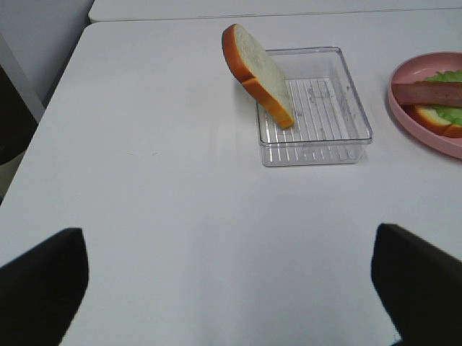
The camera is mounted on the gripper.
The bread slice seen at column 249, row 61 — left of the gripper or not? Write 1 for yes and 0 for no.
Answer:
0
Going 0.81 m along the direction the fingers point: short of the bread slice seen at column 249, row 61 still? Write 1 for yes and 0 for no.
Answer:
0
